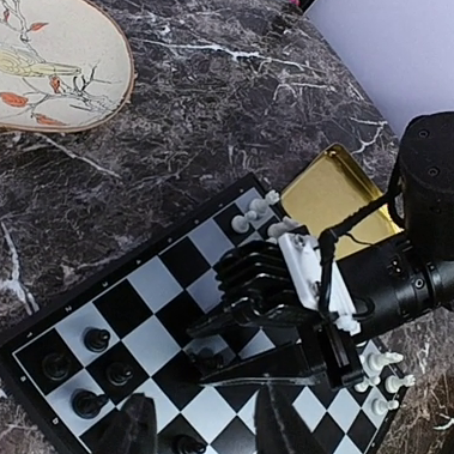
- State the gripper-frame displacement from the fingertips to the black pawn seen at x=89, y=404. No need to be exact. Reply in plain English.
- Roughly 7 cm left, 12 cm down and 8 cm forward.
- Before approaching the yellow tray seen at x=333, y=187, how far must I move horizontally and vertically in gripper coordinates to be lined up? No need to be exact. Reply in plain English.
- Aligning the claw with the yellow tray seen at x=333, y=187 in the gripper frame takes 16 cm right and 10 cm down.
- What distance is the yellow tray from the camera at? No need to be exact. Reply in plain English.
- The yellow tray sits about 47 cm away.
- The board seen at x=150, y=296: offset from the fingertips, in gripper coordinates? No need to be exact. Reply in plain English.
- Using the gripper's own axes, the move from the fingertips to the board seen at x=150, y=296 is 4 cm left, 9 cm down and 16 cm forward.
